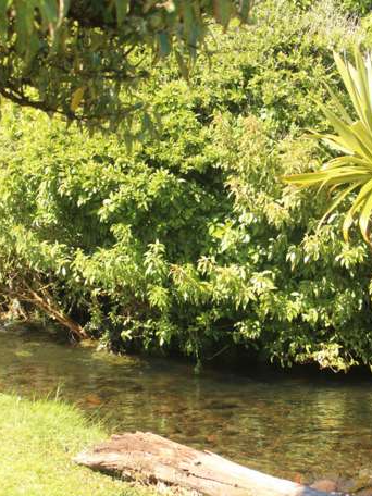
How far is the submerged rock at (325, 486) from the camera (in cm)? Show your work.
Endpoints: (311, 484), (337, 489)
Physical size ≈ 25.6 cm
Size in pixels = √((337 - 311)² + (489 - 484)²) = 26 px
Focal length ≈ 820 px
Depth = focal length · physical size / size in pixels = 820 · 25.6 / 26 = 807.4 cm
